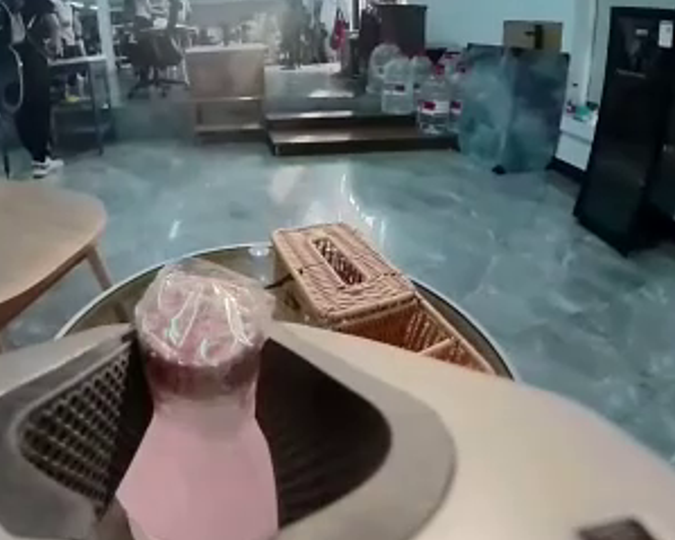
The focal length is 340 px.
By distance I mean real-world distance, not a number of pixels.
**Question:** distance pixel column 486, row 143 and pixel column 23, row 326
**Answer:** Roughly 10.0 ft

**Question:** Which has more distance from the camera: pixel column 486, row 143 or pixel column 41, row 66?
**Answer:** Pixel column 486, row 143

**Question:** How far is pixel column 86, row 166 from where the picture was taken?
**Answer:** Roughly 6.8 ft

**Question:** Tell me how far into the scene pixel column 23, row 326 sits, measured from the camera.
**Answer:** Roughly 3.0 ft

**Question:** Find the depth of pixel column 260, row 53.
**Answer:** Roughly 7.7 ft

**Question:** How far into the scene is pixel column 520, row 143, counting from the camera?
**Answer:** Roughly 8.1 ft

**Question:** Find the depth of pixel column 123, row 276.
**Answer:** Roughly 4.1 ft

